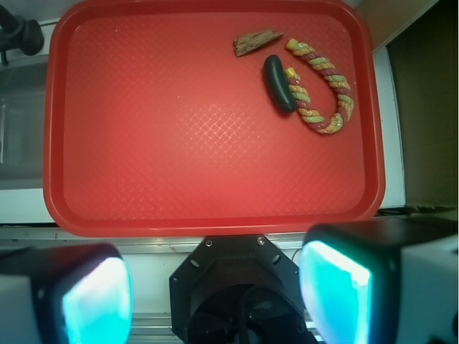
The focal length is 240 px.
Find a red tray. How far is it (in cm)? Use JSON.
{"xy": [180, 143], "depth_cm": 29.0}
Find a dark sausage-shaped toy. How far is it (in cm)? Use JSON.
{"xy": [277, 82], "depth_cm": 27.8}
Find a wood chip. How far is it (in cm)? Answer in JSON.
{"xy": [257, 42], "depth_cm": 28.8}
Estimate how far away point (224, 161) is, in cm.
29.0
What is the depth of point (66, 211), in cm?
27.6
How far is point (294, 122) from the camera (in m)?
0.295
